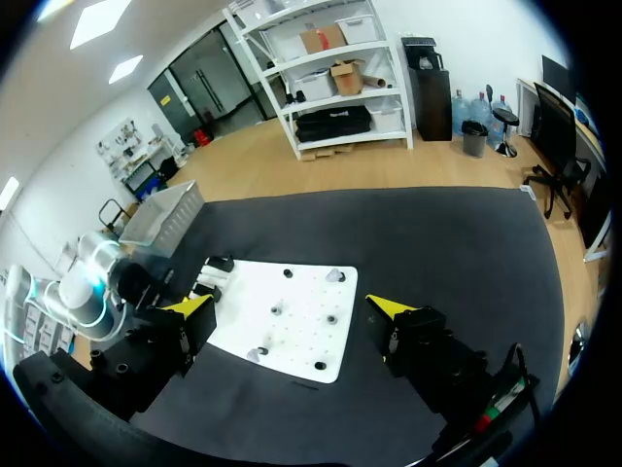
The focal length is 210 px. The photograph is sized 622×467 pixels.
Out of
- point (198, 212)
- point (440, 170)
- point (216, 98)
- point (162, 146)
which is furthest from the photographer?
point (162, 146)

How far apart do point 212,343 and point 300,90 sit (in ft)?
6.36

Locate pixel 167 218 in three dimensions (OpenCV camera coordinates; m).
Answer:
(-0.336, -0.023, 0.460)

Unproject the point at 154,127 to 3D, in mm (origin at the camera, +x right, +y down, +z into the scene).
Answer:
(-3263, -2264, 3454)

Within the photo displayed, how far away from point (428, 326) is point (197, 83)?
467.5cm

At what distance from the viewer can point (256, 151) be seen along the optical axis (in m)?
2.66

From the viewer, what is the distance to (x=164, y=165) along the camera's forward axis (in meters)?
3.62

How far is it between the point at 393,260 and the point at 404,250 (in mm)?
24

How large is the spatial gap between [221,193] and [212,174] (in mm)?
716

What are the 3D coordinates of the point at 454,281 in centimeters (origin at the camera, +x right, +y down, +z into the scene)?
(20.7, 7.2, 20.6)

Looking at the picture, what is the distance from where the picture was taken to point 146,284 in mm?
276

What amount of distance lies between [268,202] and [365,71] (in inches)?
72.26

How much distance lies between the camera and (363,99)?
165.8 cm

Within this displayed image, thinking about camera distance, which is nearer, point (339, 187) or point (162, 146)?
point (339, 187)

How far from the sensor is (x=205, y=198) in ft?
7.55

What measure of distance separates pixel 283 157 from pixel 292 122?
17.98 inches

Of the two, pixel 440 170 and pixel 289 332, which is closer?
pixel 289 332

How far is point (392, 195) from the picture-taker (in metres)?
0.34

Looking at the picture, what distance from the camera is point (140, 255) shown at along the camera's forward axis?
55.3cm

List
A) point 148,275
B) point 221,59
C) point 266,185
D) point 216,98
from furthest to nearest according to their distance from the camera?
point 216,98, point 221,59, point 266,185, point 148,275

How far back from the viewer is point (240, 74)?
2.87m

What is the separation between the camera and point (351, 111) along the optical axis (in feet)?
5.56

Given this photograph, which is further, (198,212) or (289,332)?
(198,212)
